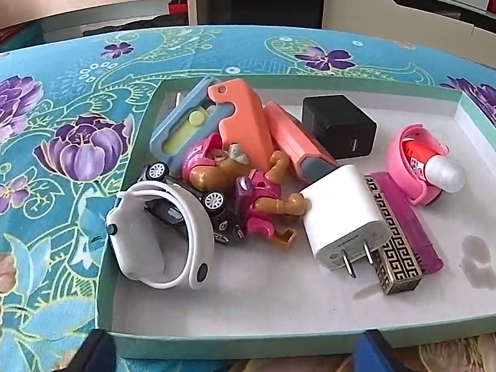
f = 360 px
(1) Quick check: the white charger wider than 0.02 meters?
Solution: yes
